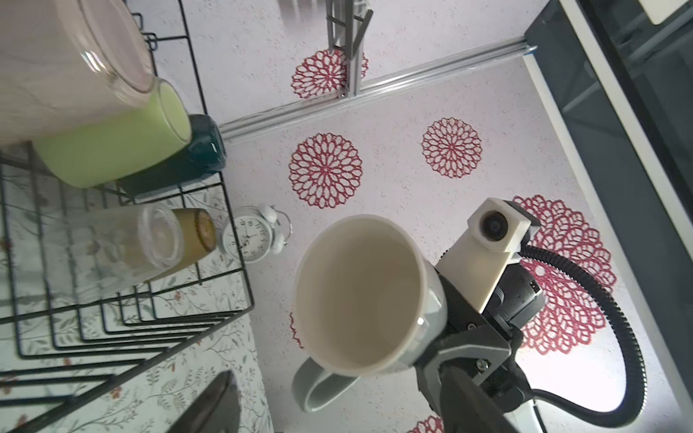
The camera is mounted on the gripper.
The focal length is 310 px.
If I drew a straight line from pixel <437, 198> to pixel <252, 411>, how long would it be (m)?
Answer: Approx. 0.637 metres.
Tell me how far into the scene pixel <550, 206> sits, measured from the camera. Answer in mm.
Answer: Approx. 854 millimetres.
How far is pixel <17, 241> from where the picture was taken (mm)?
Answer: Approx. 249 millimetres.
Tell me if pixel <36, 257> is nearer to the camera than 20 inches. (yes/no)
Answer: Yes.
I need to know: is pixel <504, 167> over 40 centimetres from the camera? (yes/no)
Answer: Yes.
